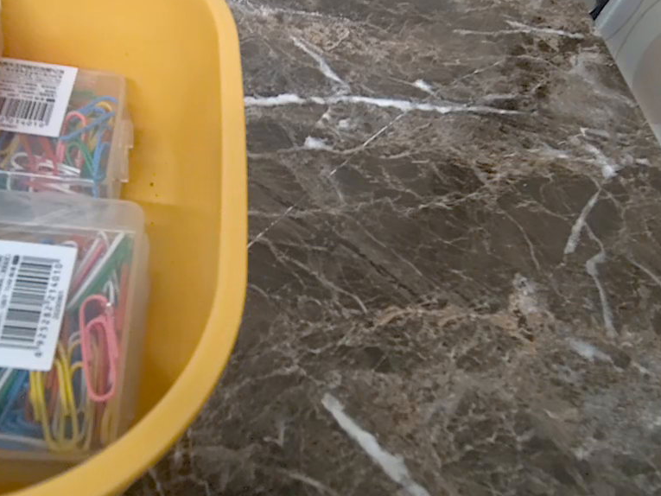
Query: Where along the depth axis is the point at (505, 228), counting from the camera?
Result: approx. 24.3 cm
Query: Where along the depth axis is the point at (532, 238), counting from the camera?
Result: approx. 24.4 cm
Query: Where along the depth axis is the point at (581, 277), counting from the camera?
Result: approx. 24.0 cm
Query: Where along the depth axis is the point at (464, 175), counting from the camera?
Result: approx. 25.3 cm
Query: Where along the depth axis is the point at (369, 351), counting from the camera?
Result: approx. 19.1 cm
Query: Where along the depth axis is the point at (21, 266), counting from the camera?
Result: approx. 13.9 cm
